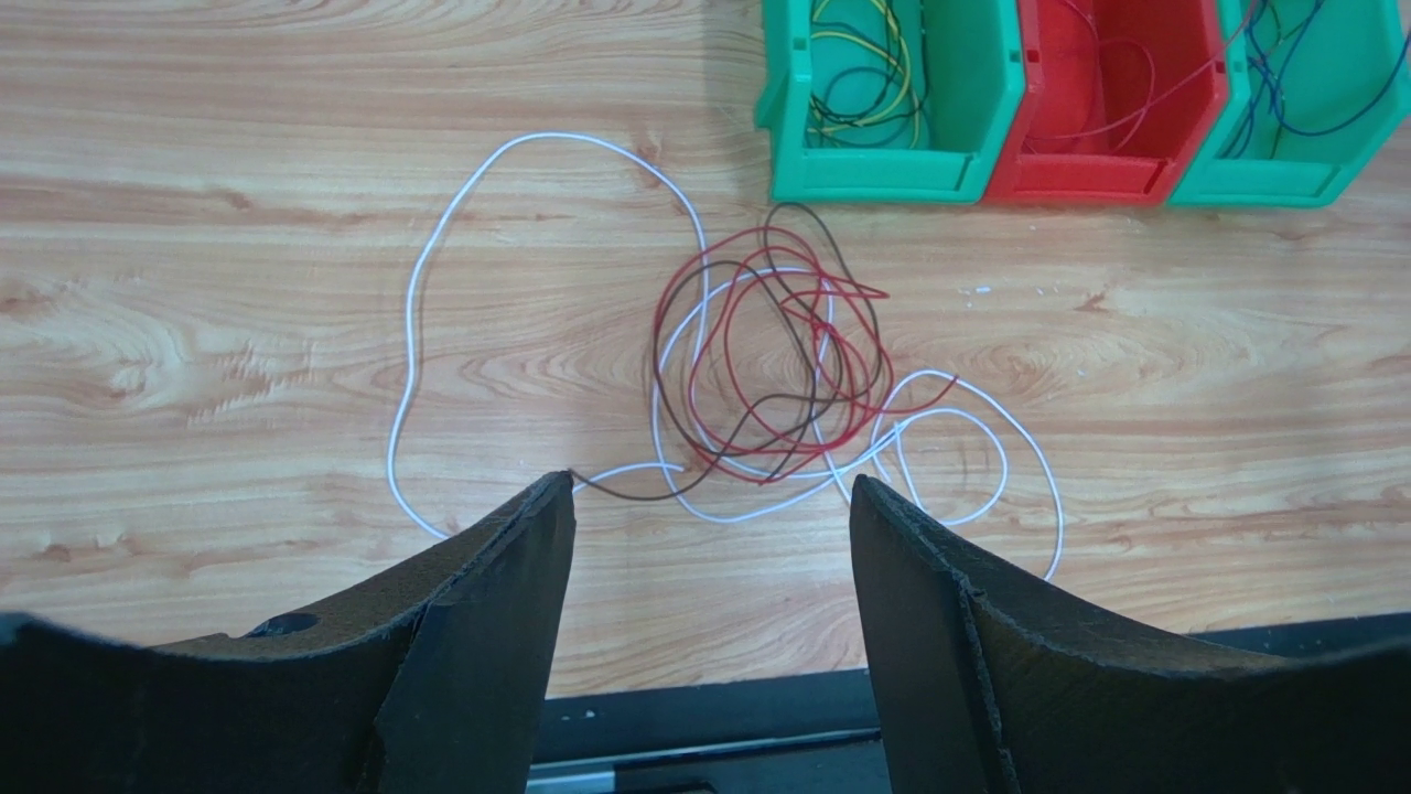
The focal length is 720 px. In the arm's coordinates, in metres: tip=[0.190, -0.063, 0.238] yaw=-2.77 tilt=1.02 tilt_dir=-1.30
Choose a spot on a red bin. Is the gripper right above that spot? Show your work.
Red bin: pixel (1124, 56)
Spot straight below the gripper: (639, 496)
Error right in the image ≈ 0.288 m
Error up in the image ≈ 0.270 m
Image right, in the arm's axes = (cos(yaw), sin(yaw)) = (cos(-2.77), sin(-2.77)) = (-0.932, -0.363)
Image up, in the arm's axes = (-sin(yaw), cos(yaw)) = (0.363, -0.932)
Move = error right × image right + error up × image up = 0.288 × (-0.932, -0.363) + 0.270 × (0.363, -0.932) = (-0.170, -0.356) m
Goal = tip + move = (0.190, -0.063) + (-0.170, -0.356) = (0.020, -0.419) m
Distance to move = √((-0.170)² + (-0.356)²) = 0.395 m
Lined up (within 0.02 m)? 0.395 ≥ 0.02, so no
